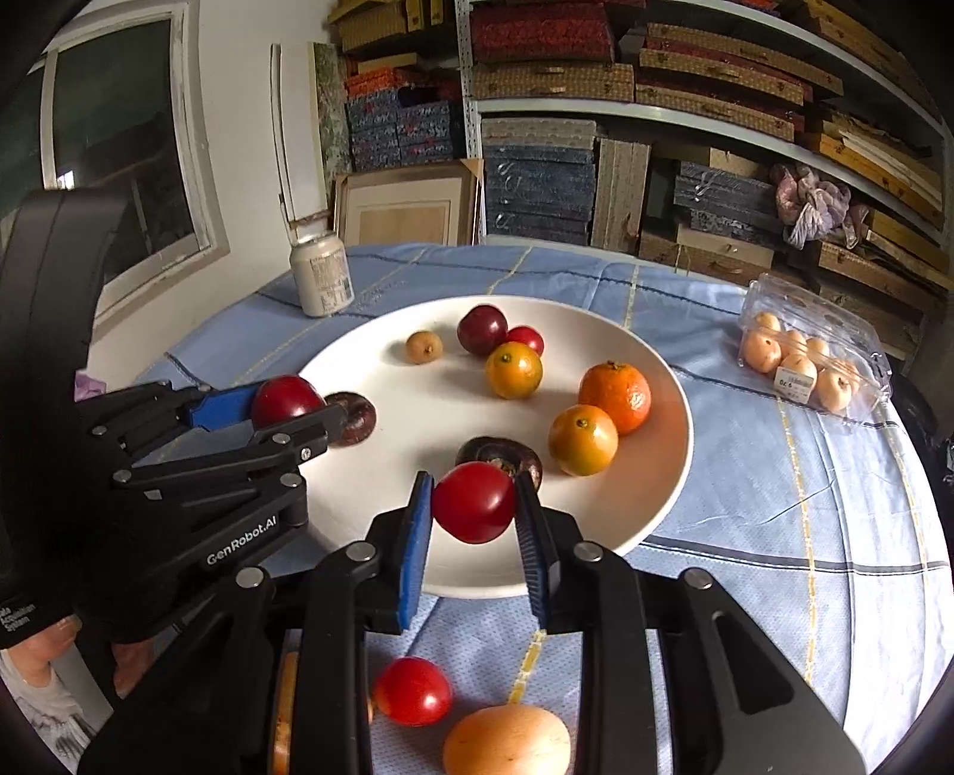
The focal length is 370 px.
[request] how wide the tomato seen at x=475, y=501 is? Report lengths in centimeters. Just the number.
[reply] 2.6
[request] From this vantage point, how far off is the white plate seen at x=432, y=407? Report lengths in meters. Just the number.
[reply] 0.254
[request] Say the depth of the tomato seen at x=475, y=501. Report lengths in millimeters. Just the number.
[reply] 105
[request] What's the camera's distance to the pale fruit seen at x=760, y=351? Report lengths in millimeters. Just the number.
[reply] 262
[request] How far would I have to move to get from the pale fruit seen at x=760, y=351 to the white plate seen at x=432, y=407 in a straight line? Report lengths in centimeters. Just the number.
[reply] 30.0
